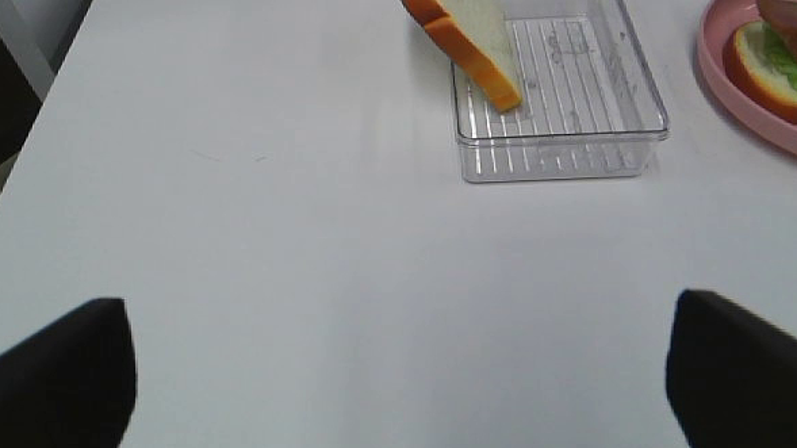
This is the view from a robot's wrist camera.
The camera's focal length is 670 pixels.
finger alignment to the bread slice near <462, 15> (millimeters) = right: 46 / up: 7
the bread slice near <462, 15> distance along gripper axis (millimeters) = 353
